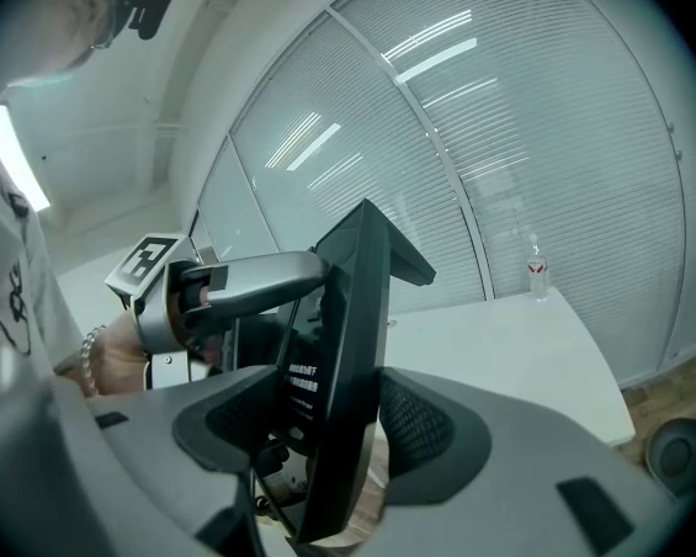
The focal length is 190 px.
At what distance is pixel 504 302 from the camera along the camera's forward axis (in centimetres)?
63.1

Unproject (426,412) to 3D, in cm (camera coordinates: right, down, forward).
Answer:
(3.4, 5.6, 6.5)

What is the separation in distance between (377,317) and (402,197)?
0.755 metres

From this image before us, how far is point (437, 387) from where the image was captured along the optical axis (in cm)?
7.5

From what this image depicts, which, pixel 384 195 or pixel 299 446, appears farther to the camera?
pixel 384 195

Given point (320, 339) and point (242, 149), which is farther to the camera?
point (242, 149)

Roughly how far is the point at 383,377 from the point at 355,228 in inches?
3.77

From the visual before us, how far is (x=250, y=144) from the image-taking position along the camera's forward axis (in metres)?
1.015

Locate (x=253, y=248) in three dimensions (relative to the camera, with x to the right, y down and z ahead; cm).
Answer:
(-76.9, -24.9, 139.3)

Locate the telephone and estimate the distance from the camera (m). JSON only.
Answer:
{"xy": [346, 376], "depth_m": 0.095}

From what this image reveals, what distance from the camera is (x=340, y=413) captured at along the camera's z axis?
87mm

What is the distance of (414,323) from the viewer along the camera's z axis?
0.816 meters

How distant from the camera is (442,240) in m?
0.720

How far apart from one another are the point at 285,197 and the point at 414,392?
118.4cm

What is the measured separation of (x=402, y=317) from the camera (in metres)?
0.901

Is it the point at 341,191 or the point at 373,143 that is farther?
the point at 341,191

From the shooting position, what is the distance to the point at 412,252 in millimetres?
155

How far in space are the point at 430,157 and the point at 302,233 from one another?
778 millimetres
